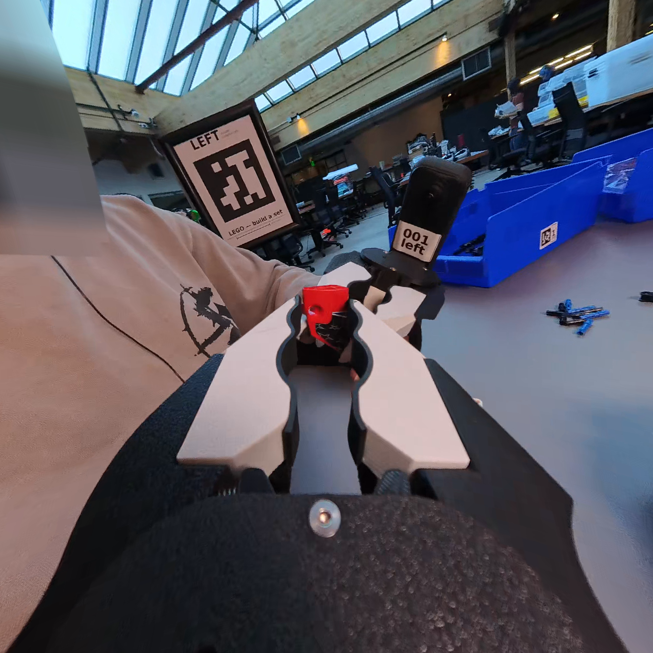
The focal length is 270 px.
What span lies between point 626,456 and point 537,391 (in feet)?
0.215

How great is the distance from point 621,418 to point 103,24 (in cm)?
659.3

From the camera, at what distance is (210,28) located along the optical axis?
4105 millimetres

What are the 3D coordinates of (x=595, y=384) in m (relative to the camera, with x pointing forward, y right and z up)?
(0.213, 0.209, -0.045)

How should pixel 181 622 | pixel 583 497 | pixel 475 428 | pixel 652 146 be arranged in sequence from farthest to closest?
pixel 652 146, pixel 583 497, pixel 475 428, pixel 181 622

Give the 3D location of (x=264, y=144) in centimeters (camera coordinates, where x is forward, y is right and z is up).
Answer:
(69.1, -15.7, 46.0)

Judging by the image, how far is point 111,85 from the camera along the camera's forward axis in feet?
14.809

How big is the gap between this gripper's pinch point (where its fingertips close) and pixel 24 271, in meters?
0.224

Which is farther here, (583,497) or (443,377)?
(583,497)

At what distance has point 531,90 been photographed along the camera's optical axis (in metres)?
4.479

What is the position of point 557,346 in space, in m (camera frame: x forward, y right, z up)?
(0.262, 0.221, -0.019)

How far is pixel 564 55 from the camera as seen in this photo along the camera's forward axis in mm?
4957

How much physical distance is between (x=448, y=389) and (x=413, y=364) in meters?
0.013

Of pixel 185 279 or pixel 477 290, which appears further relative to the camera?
pixel 477 290

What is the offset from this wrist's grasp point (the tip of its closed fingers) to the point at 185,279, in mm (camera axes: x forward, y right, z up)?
(175, -169, 42)

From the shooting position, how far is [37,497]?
0.152 meters

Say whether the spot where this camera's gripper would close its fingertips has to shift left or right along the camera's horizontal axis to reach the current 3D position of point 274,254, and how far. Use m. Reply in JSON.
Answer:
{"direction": "left", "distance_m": 0.323}

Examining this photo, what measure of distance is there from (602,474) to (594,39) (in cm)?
814.2

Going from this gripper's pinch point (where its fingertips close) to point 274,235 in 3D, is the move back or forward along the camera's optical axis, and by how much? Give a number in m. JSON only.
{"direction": "forward", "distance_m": 0.627}

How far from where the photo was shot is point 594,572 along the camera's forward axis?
0.130m

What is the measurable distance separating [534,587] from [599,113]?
4014 millimetres

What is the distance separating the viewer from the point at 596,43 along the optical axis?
15.416ft

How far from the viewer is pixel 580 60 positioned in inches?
188.27

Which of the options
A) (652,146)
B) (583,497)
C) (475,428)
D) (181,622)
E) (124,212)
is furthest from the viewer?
(652,146)

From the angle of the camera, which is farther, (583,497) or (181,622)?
(583,497)

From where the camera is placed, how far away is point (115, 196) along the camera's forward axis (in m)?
0.330

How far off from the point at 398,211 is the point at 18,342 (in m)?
3.495
